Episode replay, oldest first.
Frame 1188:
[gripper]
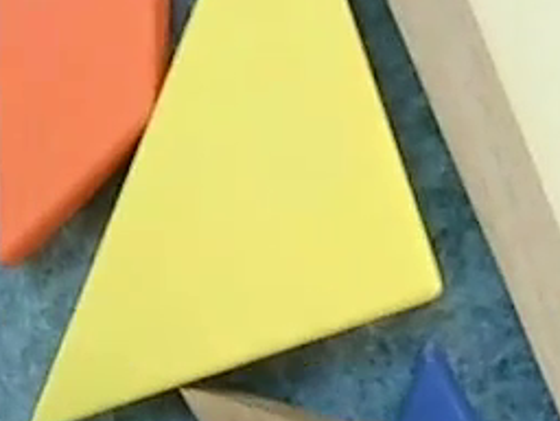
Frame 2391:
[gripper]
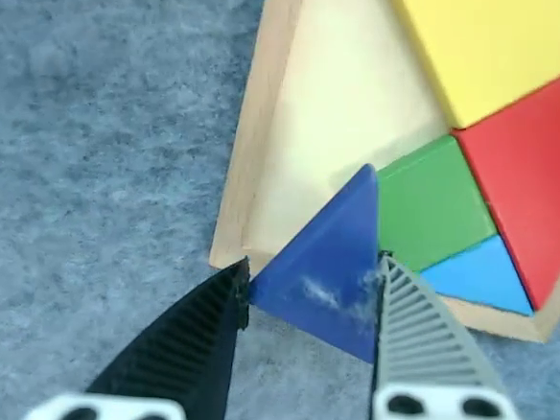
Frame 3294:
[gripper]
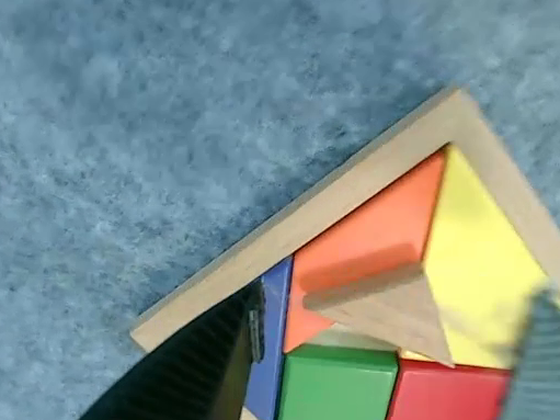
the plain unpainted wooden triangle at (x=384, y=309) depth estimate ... 14.1 cm.
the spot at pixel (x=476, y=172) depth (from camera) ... 13.0 cm.
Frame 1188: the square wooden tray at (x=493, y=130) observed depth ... 14.1 cm.
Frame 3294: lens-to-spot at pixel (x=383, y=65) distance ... 12.9 cm.
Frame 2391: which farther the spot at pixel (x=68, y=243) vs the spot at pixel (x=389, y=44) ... The spot at pixel (x=68, y=243).
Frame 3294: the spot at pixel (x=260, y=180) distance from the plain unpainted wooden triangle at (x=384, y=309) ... 5.1 cm.
